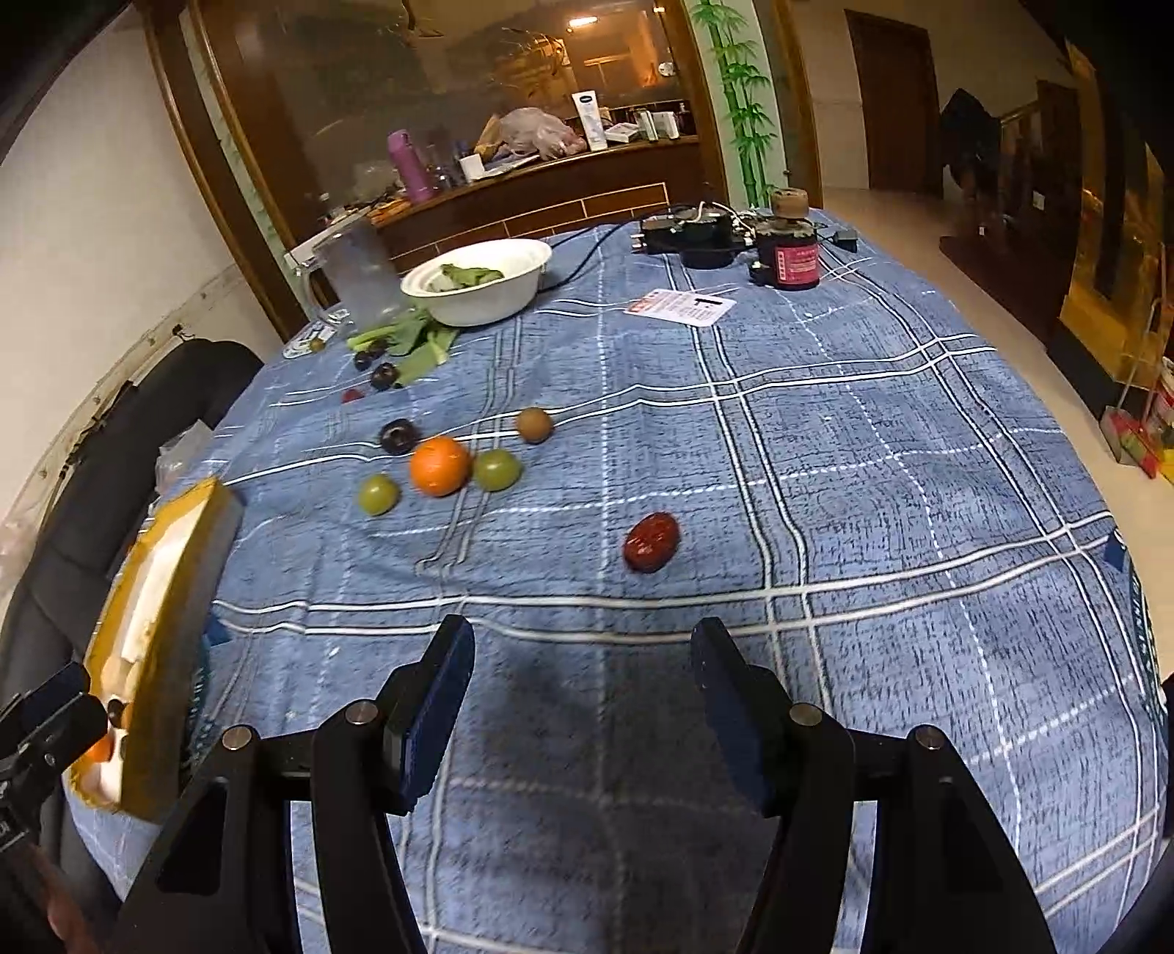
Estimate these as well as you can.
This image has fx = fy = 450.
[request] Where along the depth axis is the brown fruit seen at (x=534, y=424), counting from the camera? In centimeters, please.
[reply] I'd estimate 26 cm.
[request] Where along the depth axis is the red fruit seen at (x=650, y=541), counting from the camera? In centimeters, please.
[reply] I'd estimate 19 cm.
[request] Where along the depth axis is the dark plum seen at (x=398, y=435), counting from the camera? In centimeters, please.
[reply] I'd estimate 30 cm.
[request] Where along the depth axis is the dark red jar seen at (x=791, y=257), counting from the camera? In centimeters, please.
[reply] I'd estimate 31 cm.
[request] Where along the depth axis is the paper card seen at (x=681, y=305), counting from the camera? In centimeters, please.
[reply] I'd estimate 35 cm.
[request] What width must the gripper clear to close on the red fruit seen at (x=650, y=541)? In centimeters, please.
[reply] Just about 3 cm.
